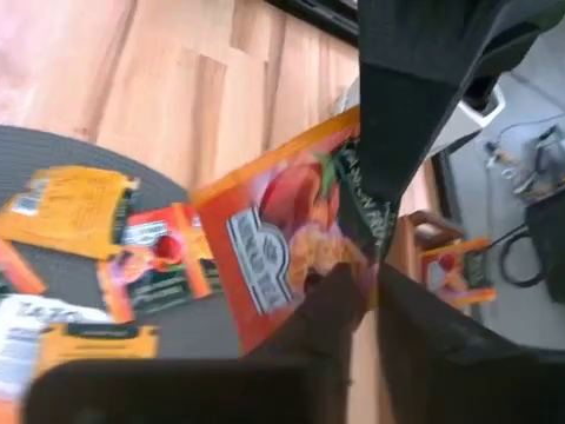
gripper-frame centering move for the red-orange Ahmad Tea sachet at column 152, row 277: left by 5.4 inches; down by 3.2 inches
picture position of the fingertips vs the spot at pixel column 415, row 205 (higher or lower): lower
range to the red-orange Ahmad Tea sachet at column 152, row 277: 10.6 inches
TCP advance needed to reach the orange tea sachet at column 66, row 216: 5.5 inches
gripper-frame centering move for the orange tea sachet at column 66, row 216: left by 7.3 inches; down by 1.3 inches
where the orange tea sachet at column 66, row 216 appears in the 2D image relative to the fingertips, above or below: above
